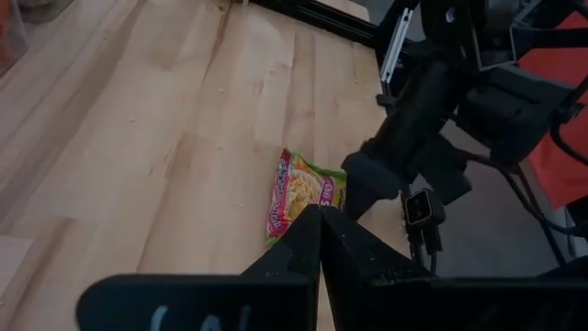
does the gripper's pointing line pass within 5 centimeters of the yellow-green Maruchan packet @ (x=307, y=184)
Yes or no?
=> No.
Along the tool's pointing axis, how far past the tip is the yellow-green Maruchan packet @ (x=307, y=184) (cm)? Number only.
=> 27
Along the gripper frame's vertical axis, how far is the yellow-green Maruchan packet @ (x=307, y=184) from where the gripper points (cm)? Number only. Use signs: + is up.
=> -10
